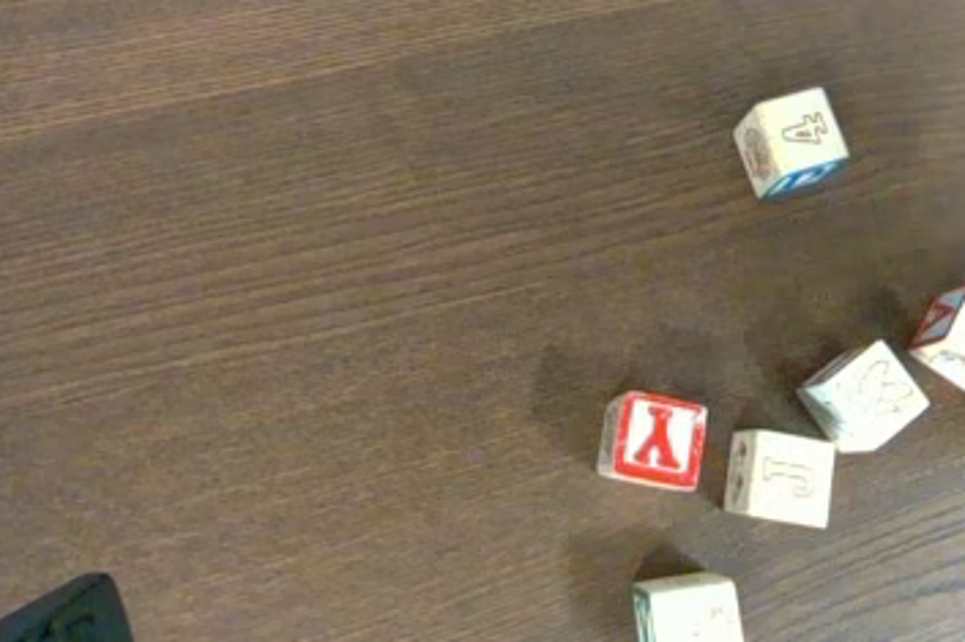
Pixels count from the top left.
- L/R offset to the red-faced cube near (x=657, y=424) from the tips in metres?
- 0.030 m right
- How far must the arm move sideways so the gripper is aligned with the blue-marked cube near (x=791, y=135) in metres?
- 0.085 m right
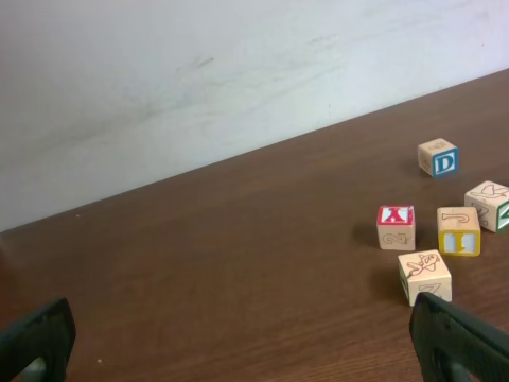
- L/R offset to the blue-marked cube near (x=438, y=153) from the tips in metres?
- 0.217 m right
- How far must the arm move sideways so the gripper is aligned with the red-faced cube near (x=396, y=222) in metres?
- 0.138 m right
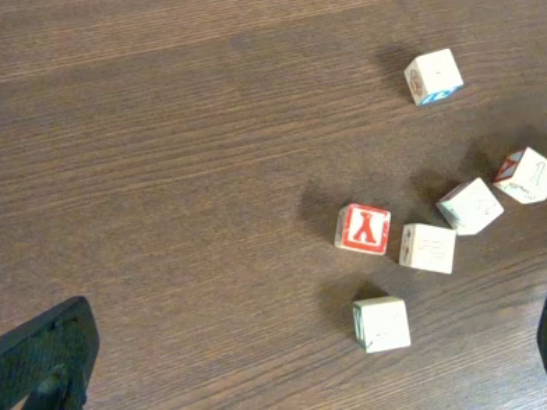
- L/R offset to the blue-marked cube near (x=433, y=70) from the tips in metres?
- 0.085 m right
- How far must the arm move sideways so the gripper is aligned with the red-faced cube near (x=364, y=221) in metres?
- 0.030 m right
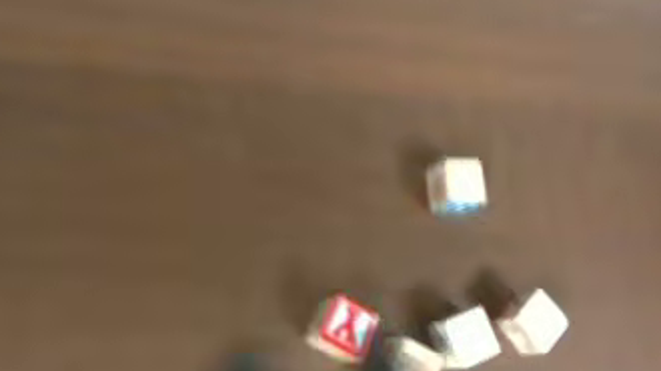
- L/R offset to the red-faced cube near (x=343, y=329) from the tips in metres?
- 0.013 m right
